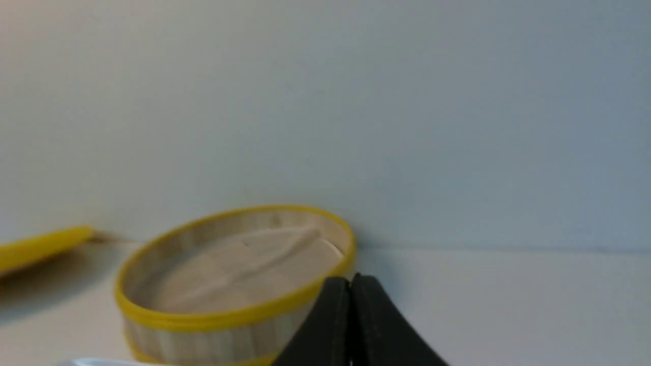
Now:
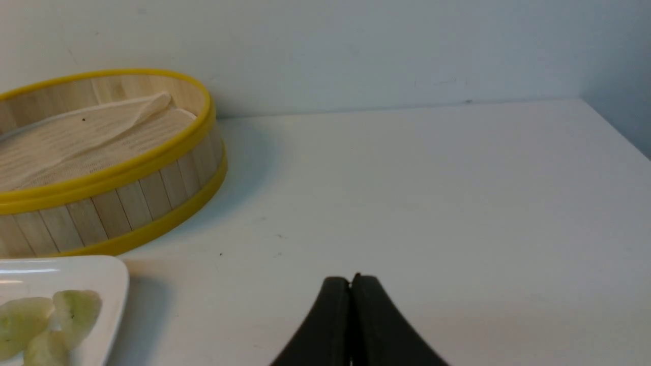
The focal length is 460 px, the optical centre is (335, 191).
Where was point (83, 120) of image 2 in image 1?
[246, 244]
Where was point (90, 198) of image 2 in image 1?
[250, 324]
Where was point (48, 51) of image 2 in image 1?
[226, 186]
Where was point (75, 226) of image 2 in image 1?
[234, 347]
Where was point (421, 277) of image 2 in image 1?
out of view
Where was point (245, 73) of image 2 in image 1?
[382, 211]
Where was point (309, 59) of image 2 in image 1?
[441, 203]
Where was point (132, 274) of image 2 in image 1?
out of view
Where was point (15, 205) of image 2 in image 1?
[194, 324]
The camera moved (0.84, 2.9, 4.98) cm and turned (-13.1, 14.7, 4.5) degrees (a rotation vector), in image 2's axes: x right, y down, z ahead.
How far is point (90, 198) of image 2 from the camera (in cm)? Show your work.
In image 1: (250, 324)
Lens distortion: small
Corrected for the turn = (250, 324) rotated by (13.1, -14.7, -4.5) degrees = (133, 232)
Shift in x = 133 - 90 = 43 px
Pixels from centre = 133 - 335 = -202 px
Depth = (focal length * move right - pixels from centre * move ahead) / shift = (460 * 0.84 - (-202) * 4.98) / 43 = (386.4 - (-1005.96)) / 43 = 1392.36 / 43 = 32.4 cm
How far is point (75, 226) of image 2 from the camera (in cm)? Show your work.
In image 1: (234, 347)
Lens distortion: small
Corrected for the turn = (234, 347) rotated by (13.1, -14.7, -4.5) degrees = (118, 257)
Shift in x = 118 - 75 = 43 px
Pixels from centre = 118 - 335 = -217 px
Depth = (focal length * move right - pixels from centre * move ahead) / shift = (460 * 0.84 - (-217) * 4.98) / 43 = (386.4 - (-1080.66)) / 43 = 1467.06 / 43 = 34.1 cm
